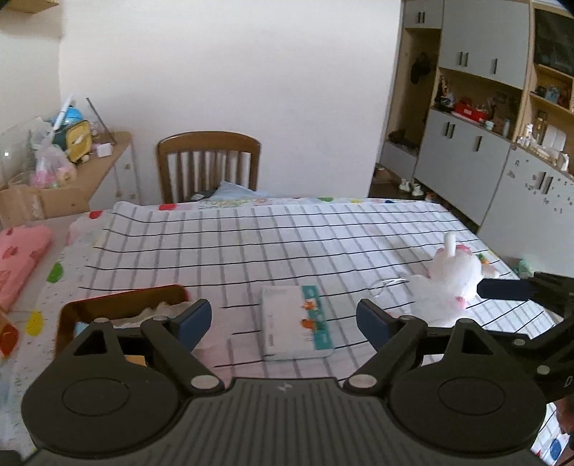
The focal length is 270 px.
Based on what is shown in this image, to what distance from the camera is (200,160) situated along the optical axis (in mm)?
1102

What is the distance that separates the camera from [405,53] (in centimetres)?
229.5

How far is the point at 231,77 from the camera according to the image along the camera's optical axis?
97.3cm

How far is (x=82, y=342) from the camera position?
0.227ft

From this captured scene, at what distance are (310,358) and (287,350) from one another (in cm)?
3.6

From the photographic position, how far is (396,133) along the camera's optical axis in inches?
110.37

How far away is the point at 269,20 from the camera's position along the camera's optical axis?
0.852m

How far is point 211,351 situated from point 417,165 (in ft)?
9.165

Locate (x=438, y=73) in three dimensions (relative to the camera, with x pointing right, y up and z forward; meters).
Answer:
(1.495, 1.611, 1.927)

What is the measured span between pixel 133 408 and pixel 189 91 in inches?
46.51

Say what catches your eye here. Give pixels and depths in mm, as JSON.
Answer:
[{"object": "white plush toy", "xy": [456, 276], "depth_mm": 375}, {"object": "wooden chair", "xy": [208, 165], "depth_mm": 1133}, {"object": "white tissue pack", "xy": [296, 319], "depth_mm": 335}, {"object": "red box", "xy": [118, 308], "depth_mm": 290}, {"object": "checked bed sheet", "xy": [251, 244], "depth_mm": 492}, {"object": "cluttered side table", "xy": [90, 161], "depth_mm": 729}]

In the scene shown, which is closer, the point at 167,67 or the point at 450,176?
the point at 167,67

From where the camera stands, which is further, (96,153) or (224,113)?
(224,113)

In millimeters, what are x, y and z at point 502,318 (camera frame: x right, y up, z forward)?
(414, -151, 367)

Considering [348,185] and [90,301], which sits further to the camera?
[348,185]

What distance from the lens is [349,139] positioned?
4.294 feet

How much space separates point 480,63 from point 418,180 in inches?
55.62

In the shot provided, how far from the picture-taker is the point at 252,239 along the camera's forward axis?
503 millimetres
